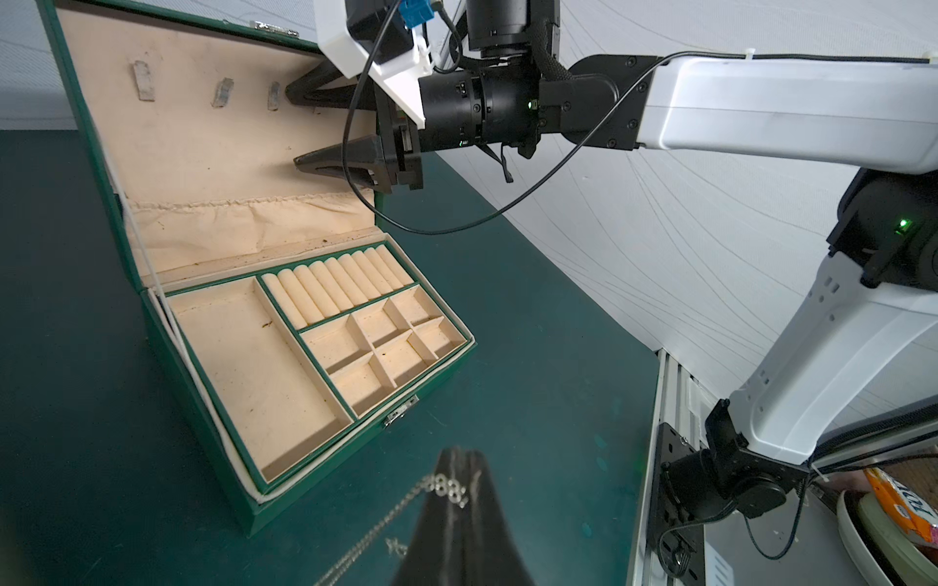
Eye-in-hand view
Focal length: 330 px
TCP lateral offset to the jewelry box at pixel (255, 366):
Left: 0.152 m.
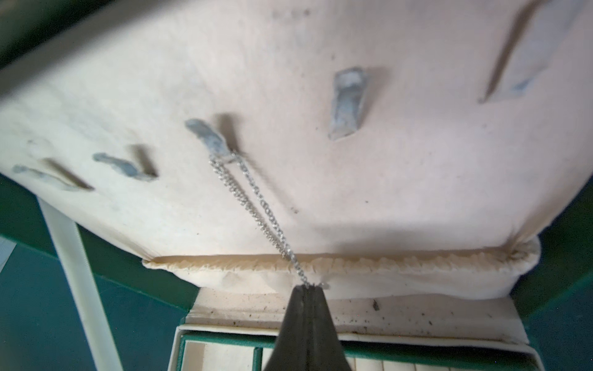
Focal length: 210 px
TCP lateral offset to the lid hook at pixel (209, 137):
Left: 0.030 m.
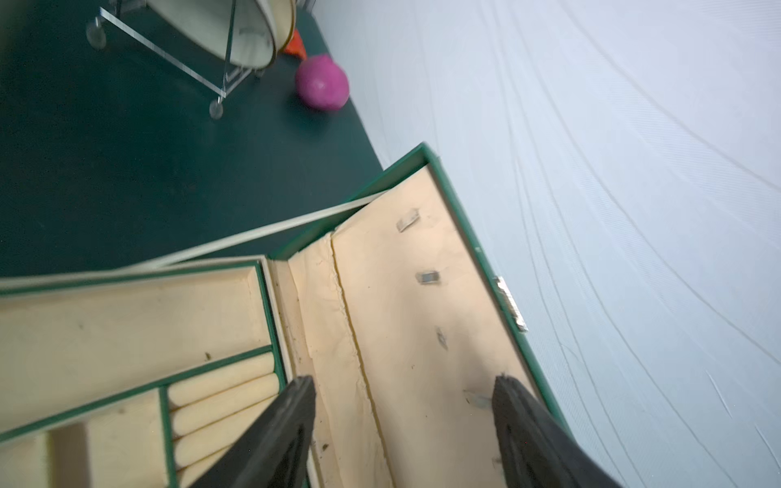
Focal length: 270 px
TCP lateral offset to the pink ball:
Left: 0.123 m.
